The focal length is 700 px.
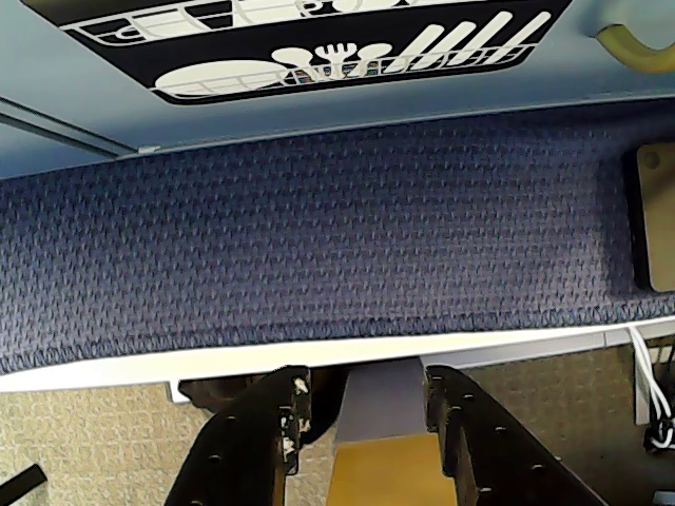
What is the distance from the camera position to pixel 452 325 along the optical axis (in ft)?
0.972

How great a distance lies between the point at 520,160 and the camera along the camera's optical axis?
0.286 meters

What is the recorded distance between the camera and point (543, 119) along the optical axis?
0.285 m

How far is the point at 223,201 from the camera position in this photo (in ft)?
0.941

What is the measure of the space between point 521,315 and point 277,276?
105 mm

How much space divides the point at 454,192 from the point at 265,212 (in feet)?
0.259

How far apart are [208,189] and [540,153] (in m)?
0.139

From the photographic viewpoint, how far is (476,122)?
28.5 cm

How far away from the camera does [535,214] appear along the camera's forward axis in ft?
0.950

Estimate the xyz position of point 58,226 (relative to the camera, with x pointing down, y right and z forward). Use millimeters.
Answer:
(-10, -129, 288)

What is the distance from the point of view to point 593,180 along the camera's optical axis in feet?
0.945

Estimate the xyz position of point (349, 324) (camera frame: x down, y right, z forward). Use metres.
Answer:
(0.032, -0.005, 0.295)

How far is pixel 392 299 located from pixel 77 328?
0.138 metres

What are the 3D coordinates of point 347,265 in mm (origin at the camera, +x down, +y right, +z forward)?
(7, -6, 291)

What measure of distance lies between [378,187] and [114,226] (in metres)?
0.112

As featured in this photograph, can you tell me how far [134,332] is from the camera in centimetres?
29.5

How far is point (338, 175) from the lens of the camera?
0.938 ft

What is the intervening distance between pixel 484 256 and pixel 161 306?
0.455ft
